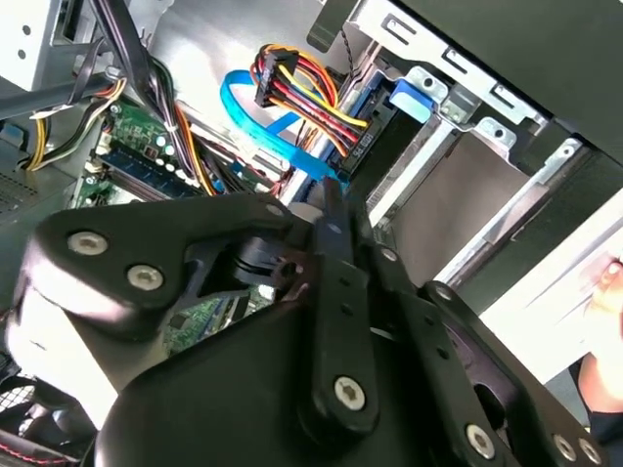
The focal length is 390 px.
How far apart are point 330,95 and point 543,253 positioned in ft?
0.422

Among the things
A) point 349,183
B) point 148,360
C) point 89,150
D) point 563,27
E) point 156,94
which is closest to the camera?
point 148,360

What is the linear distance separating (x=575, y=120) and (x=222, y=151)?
208mm

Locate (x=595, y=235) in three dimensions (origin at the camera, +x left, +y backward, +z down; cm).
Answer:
(-25.5, -34.6, 0.2)

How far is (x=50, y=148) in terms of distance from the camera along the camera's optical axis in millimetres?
328

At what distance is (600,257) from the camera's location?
0.355 m

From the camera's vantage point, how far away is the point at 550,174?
0.152m

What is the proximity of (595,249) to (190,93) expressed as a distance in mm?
383

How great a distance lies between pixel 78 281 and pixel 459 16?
13.2 cm

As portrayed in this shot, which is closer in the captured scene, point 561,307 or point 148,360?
point 148,360

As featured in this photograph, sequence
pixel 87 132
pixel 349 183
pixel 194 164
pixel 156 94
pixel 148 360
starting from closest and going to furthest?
pixel 148 360 → pixel 349 183 → pixel 156 94 → pixel 194 164 → pixel 87 132

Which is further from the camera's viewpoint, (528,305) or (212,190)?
(528,305)

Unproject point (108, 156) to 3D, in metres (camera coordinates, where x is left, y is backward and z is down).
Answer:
(0.161, -0.303, -0.061)

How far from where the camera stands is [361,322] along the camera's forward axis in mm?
85

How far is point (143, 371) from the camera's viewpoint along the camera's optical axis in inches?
2.58

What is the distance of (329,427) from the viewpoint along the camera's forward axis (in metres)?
0.062

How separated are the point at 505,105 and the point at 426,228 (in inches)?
5.35

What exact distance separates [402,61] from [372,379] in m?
0.128

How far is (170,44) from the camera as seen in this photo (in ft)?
0.973

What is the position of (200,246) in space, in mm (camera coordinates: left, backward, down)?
(26, -92, 3)

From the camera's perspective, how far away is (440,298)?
0.120m

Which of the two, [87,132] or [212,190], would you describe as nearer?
[212,190]

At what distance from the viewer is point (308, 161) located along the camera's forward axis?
165 mm
